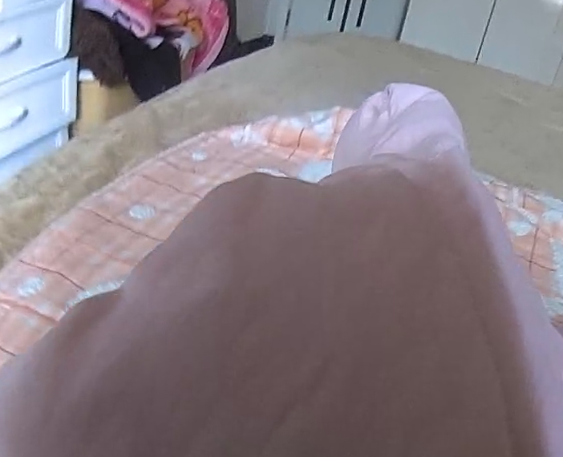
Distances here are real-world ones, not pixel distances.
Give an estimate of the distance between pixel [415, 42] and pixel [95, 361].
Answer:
257.0 cm
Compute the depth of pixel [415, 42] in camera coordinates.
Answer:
235.4 cm
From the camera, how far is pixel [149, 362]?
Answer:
7.5 cm
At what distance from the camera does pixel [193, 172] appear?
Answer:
53.4 cm
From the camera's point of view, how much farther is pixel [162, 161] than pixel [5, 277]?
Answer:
17.7 cm
